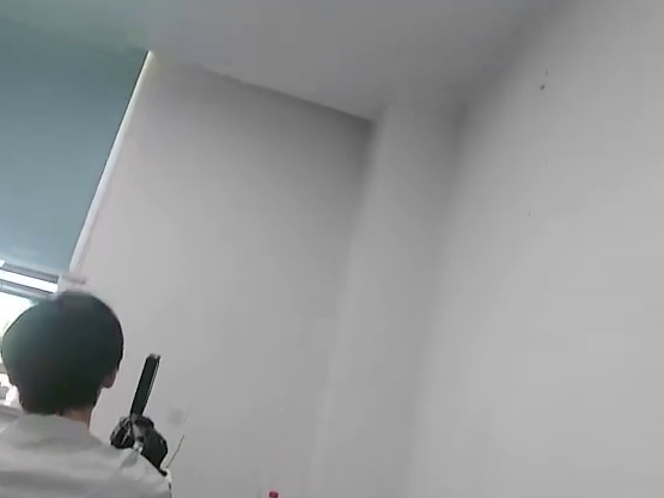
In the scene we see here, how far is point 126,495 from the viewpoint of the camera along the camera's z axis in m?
0.691

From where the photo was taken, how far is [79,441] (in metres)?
0.708

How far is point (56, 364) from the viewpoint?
76.5 cm

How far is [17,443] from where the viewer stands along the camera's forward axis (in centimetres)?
68.2

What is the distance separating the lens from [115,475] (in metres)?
0.697

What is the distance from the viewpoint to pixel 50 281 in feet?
7.135

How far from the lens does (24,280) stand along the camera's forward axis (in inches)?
85.21

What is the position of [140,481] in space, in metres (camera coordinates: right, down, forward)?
(-0.252, 0.307, 0.705)

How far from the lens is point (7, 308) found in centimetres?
213.1

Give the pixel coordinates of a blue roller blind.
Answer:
(19, 125)

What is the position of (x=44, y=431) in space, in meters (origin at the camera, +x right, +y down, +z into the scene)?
(-0.375, 0.238, 0.696)
